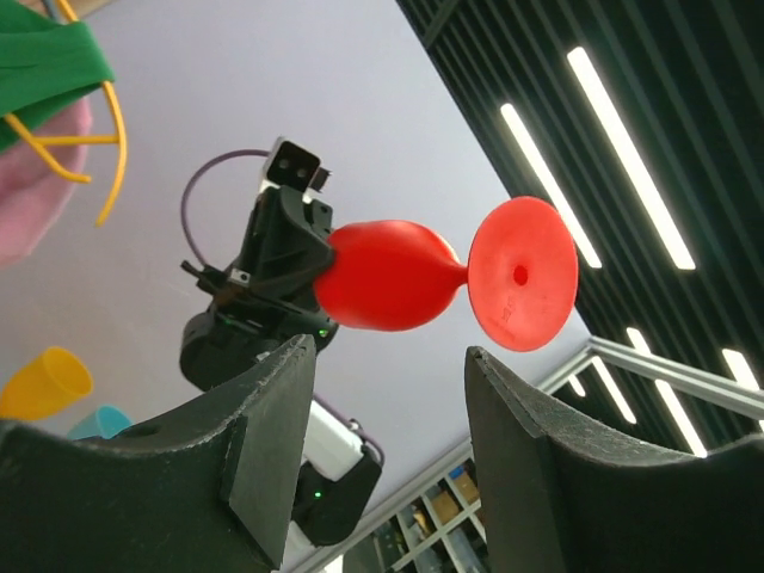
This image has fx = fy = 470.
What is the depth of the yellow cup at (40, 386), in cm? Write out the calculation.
Physical size ~ 7.3 cm
Edges: (28, 365), (55, 412)
Size in the image = sqrt((55 - 28)**2 + (412 - 365)**2) = 54 px
Depth = focal length * physical size / size in the image = 470 * 7.3 / 54 = 63.5 cm
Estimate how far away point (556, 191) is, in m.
2.93
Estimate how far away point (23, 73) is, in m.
0.33
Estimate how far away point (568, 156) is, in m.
2.66
